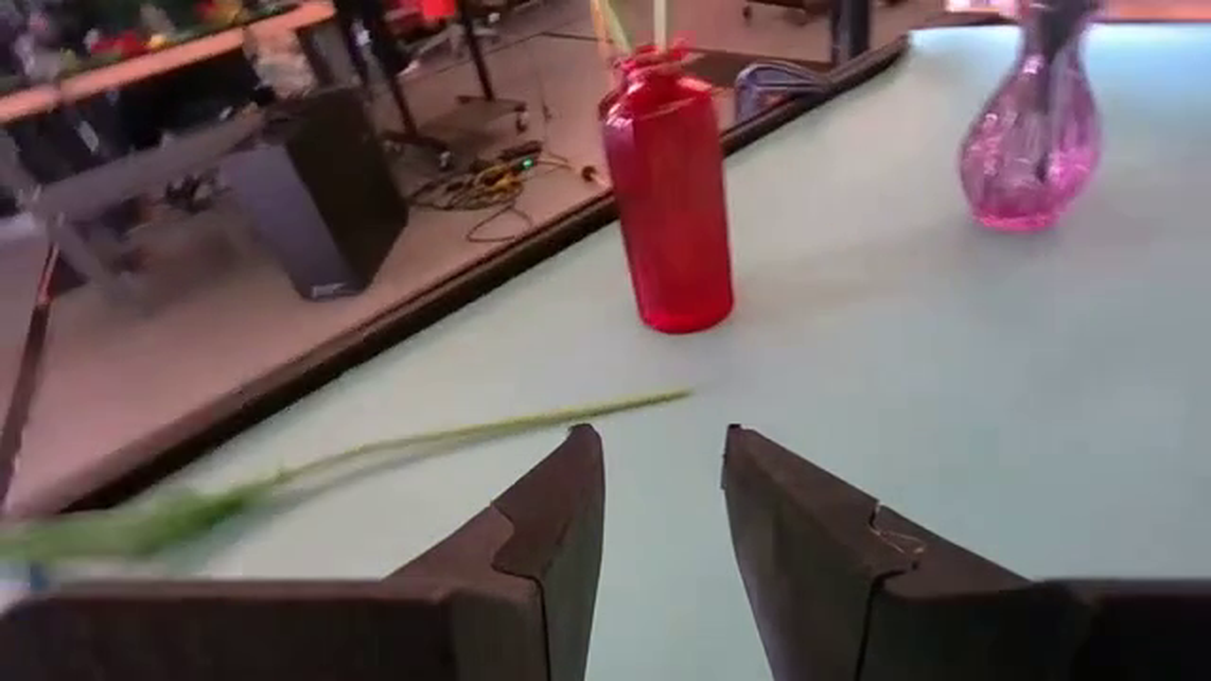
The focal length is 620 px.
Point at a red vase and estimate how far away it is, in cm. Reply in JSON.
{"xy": [657, 112], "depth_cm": 24.7}
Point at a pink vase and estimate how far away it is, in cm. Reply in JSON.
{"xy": [1032, 144], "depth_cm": 29.4}
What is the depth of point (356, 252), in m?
2.21
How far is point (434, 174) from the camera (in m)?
2.99
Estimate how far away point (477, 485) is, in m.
0.26
